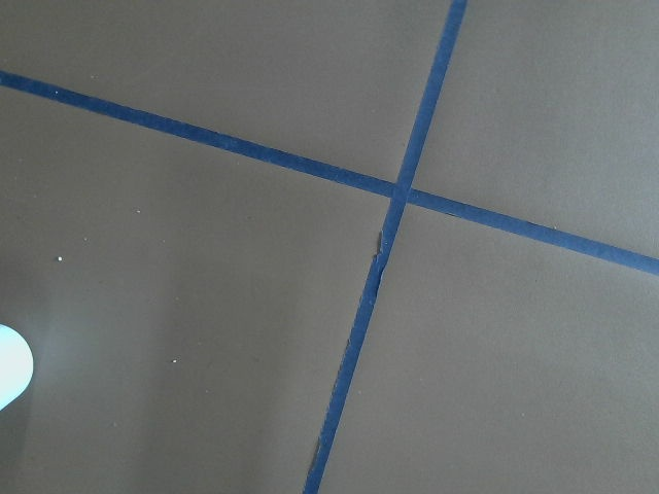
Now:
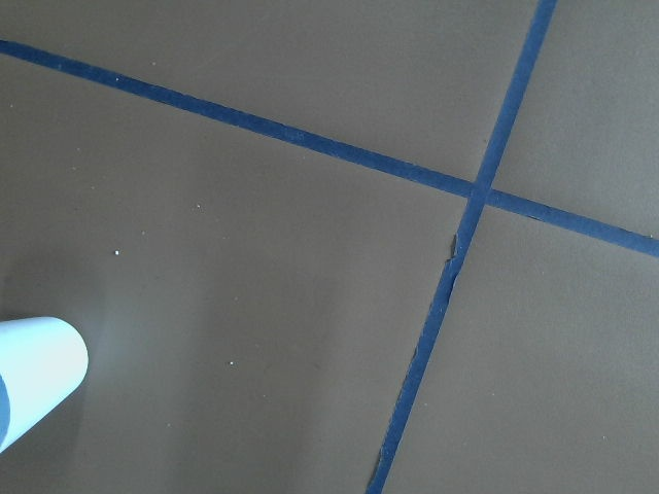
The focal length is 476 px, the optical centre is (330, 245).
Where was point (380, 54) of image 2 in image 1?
[305, 66]
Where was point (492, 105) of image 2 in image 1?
[409, 112]
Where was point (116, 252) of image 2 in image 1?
[59, 258]
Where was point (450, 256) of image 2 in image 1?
[376, 252]
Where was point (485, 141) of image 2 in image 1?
[404, 145]
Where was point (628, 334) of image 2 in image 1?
[539, 318]
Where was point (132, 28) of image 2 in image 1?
[70, 43]
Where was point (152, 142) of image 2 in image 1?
[92, 151]
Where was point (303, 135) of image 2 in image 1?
[236, 142]
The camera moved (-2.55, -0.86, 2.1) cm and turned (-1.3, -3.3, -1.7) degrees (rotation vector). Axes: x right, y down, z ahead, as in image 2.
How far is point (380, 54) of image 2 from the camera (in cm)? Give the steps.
In image 1: (305, 66)
Lens distortion: small
Without the rotation = (305, 66) rotated by (1.3, 3.3, 1.7) degrees = (338, 53)
Disparity in x = 338 - 380 = -42 px
Pixels from centre = 338 - 330 = 8 px
Depth = (focal length * move right - pixels from centre * move ahead) / disparity = (476 * (-2.55) - 8 * 2.1) / (-42) = (-1213.8 - 16.8) / (-42) = -1230.6 / (-42) = 29.3 cm
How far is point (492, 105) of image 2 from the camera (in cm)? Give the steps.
In image 1: (409, 112)
Lens distortion: small
Without the rotation = (409, 112) rotated by (1.3, 3.3, 1.7) degrees = (442, 102)
Disparity in x = 442 - 492 = -50 px
Pixels from centre = 442 - 330 = 112 px
Depth = (focal length * move right - pixels from centre * move ahead) / disparity = (476 * (-2.55) - 112 * 2.1) / (-50) = (-1213.8 - 235.2) / (-50) = -1449 / (-50) = 29.0 cm
